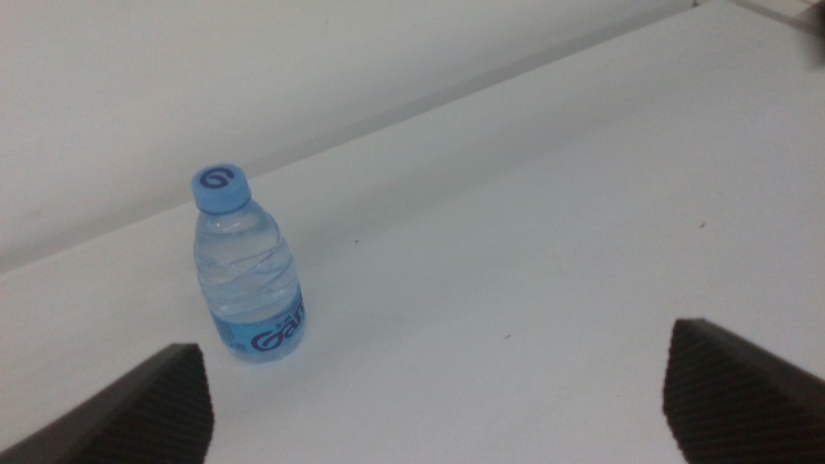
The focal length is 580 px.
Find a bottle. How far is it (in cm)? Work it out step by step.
Position in the image: (248, 277)
Endpoints: (197, 274), (289, 251)
Span in pixels = √((289 - 197)² + (274 - 251)²) = 95 px
True span ≈ 6.3 cm
Distance from the camera = focal length × true span / span in pixels = 580 × 6.3 / 95 = 38.5 cm
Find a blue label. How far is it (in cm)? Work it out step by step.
Position in the image: (250, 337)
Endpoints: (222, 338), (303, 317)
Span in pixels = √((303 - 222)² + (338 - 317)²) = 84 px
True span ≈ 6.0 cm
Distance from the camera = focal length × true span / span in pixels = 580 × 6.0 / 84 = 41.4 cm
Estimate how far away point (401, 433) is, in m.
0.42
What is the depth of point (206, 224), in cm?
36.0
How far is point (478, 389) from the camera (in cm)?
44.3
